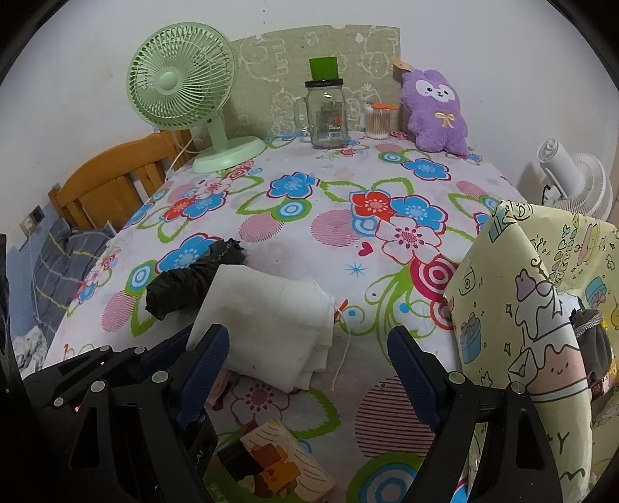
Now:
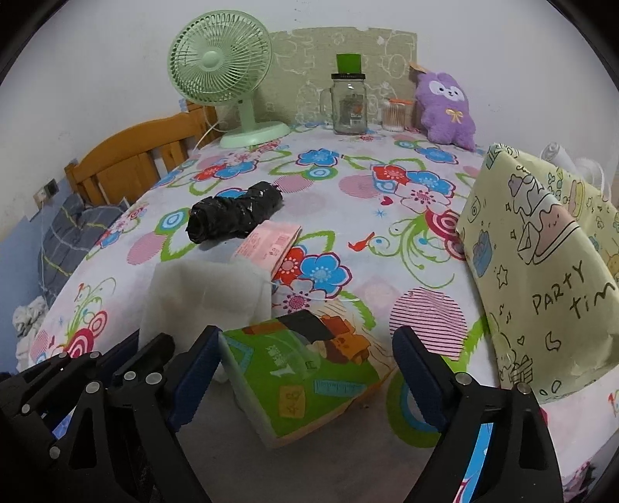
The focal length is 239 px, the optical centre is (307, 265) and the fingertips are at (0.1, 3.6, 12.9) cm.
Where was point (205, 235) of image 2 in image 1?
[166, 312]
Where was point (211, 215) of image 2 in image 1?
[162, 298]
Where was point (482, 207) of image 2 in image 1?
[477, 284]
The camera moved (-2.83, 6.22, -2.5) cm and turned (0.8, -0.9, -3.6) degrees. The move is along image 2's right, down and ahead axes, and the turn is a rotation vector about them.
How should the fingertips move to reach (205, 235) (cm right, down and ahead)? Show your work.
In image 1: (166, 312)
Lens distortion: too large to triangulate
Estimated depth ≈ 19.9 cm
Right of the camera ≈ -9.1 cm
Down from the camera ≈ -2.6 cm
From the fingertips = (right, down, depth) - fingertips = (-9.1, -2.6, 19.9) - (0.1, 3.6, 12.9) = (-9.2, -6.2, 7.0) cm
Between the fingers? no
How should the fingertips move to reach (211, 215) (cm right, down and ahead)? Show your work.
In image 1: (162, 298)
Lens distortion: too large to triangulate
Estimated depth ≈ 18.6 cm
Right of the camera ≈ -8.0 cm
Down from the camera ≈ -4.1 cm
From the fingertips = (right, down, depth) - fingertips = (-8.0, -4.1, 18.6) - (0.1, 3.6, 12.9) = (-8.1, -7.7, 5.7) cm
Between the fingers? no
